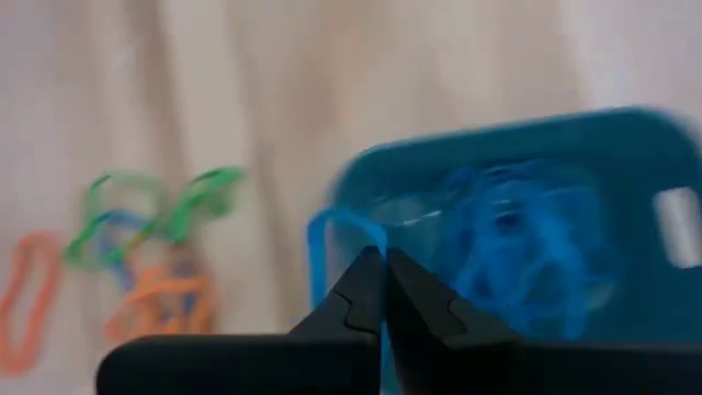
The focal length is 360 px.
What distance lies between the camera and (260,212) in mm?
206

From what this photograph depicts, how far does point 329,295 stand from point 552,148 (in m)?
0.148

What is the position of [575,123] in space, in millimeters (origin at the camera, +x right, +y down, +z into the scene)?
(94, -32, 147)

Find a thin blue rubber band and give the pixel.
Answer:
(328, 258)

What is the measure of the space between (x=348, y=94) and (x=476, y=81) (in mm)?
76

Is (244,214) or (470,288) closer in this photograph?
(470,288)

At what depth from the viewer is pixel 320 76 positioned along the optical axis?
21.4 centimetres

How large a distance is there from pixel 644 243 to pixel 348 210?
0.471 feet

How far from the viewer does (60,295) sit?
8.13 inches

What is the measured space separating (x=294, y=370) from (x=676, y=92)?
265 mm

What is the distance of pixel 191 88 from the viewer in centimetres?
21.7

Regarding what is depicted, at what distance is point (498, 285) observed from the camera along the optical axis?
0.171 m

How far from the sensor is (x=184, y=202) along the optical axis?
0.205m

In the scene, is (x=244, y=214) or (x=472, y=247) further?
(x=244, y=214)

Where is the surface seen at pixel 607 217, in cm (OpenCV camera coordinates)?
(13.1, 1.0, 18.0)

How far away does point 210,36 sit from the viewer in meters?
0.220

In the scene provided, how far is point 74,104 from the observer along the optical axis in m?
0.220

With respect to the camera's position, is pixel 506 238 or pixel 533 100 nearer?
pixel 506 238
